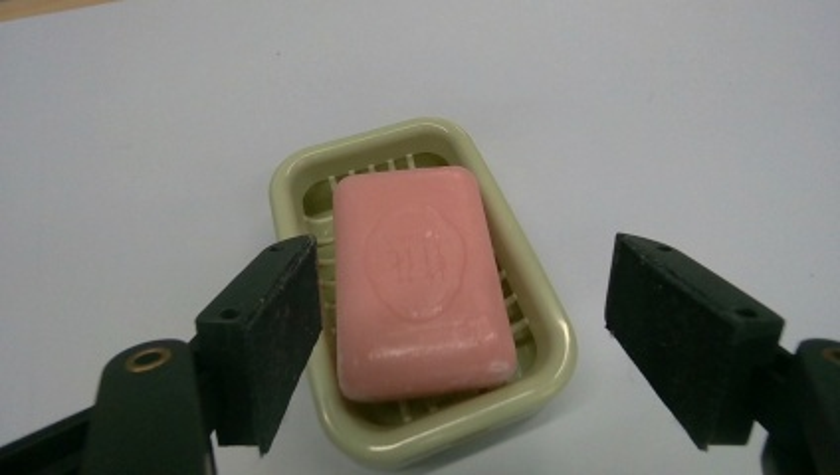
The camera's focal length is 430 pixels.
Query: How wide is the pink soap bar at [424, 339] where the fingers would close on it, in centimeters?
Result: Roughly 5.0 centimetres
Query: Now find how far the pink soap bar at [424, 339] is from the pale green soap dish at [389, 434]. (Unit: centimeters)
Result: Roughly 2.9 centimetres
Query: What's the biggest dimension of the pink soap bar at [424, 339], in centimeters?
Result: Roughly 7.4 centimetres
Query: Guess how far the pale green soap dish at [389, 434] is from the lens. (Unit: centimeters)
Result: Roughly 12.4 centimetres
